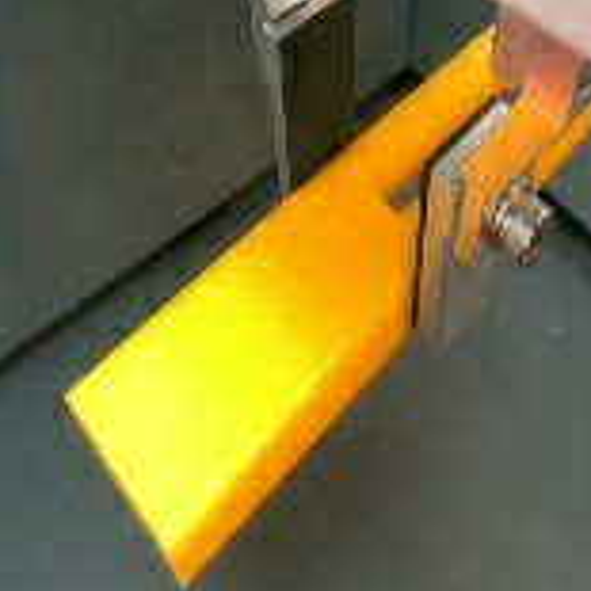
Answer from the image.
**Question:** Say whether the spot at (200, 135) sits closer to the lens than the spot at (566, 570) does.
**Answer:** no

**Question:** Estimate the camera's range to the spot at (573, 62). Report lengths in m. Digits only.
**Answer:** 0.097

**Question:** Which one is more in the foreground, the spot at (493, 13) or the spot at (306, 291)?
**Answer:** spot at (306, 291)

